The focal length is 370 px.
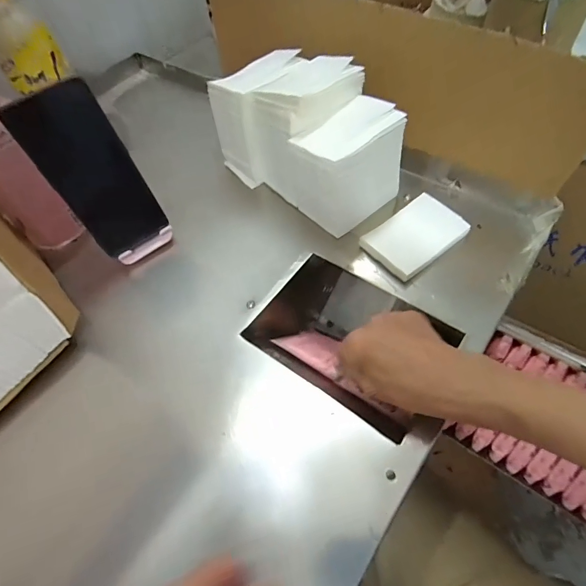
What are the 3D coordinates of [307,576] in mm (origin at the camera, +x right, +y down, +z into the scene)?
(21, 410, 538)

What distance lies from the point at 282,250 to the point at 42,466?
1.212ft

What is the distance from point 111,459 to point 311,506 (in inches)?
11.75

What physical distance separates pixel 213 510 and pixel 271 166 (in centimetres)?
48.8

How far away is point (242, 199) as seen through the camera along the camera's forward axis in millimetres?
486

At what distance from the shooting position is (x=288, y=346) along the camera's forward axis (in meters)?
0.400

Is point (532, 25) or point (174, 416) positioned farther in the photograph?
point (174, 416)

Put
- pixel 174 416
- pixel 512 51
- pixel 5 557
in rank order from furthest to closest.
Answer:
pixel 174 416, pixel 5 557, pixel 512 51

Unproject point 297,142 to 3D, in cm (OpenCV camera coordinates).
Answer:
(0.5, -14.5, 35.9)

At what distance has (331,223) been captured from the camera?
40.3cm

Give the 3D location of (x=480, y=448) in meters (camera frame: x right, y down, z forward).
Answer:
(0.191, 0.158, 0.379)

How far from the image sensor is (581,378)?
1.126 feet

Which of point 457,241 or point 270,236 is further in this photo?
point 270,236

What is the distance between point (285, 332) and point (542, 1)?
1.488 feet

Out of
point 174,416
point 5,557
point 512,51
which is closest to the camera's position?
point 512,51

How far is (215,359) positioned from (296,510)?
266 millimetres

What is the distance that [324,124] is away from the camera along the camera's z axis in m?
0.370

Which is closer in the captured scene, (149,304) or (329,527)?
(149,304)

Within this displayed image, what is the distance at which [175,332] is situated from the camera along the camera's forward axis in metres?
0.483

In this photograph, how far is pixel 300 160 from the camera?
367mm

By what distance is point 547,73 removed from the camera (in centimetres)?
31.6

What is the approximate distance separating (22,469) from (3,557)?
86 millimetres

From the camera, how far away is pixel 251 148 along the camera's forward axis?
43.9 cm
